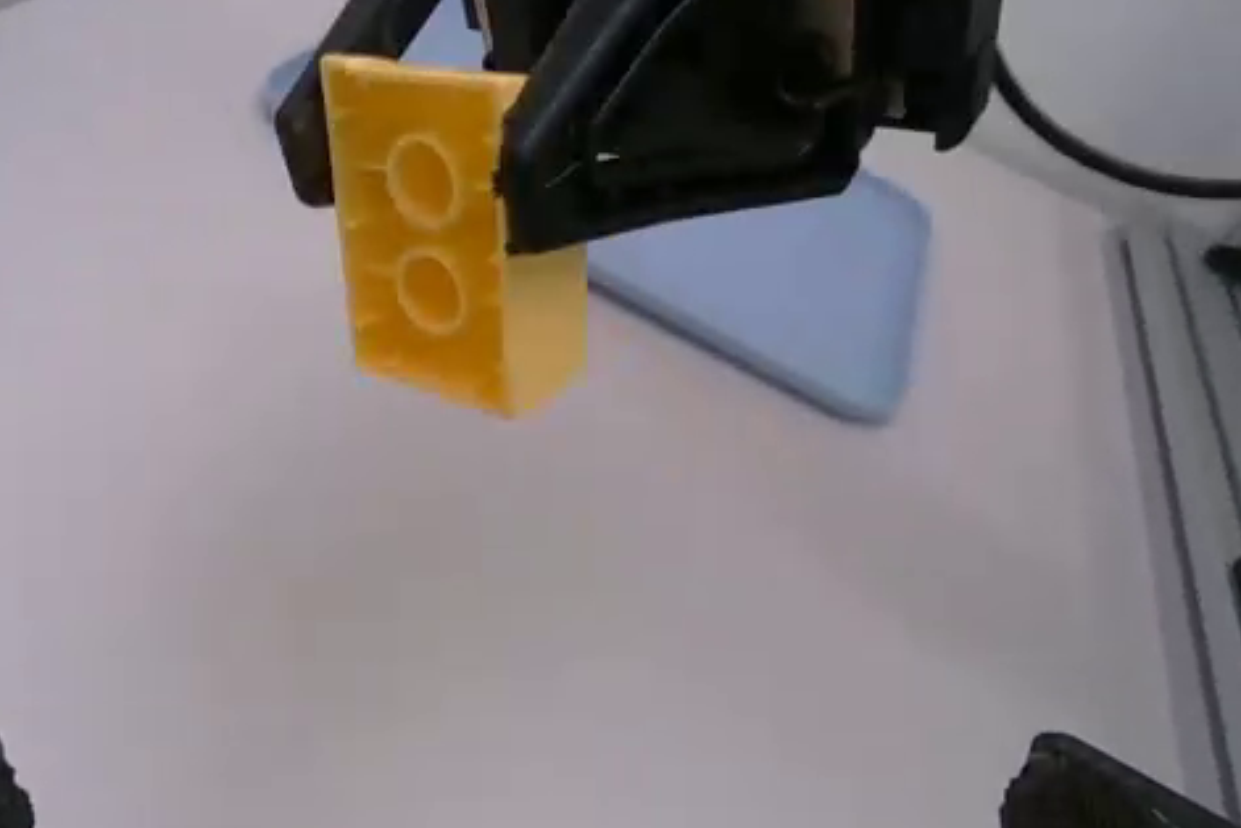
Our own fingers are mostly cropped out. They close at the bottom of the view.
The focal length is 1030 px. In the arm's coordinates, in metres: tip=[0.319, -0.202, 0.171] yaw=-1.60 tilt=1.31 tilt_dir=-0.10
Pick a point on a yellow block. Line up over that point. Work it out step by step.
Yellow block: pixel (430, 257)
Spot straight below the gripper: below the image
Offset right in the image: about -0.014 m
Offset up in the image: about 0.065 m
Image right, in the arm's axes = (cos(yaw), sin(yaw)) = (cos(-1.60), sin(-1.60)) = (-0.029, -1.000)
Image up, in the arm's axes = (-sin(yaw), cos(yaw)) = (1.000, -0.029)
Move = offset right * image right + offset up * image up = -0.014 * (-0.029, -1.000) + 0.065 * (1.000, -0.029) = (0.065, 0.012) m
Goal = tip + move = (0.319, -0.202) + (0.065, 0.012) = (0.384, -0.190) m
Length of the move = sqrt(0.065^2 + 0.012^2) = 0.066 m
Lined up before moving (within 0.02 m)? 0.066 >= 0.02, so no
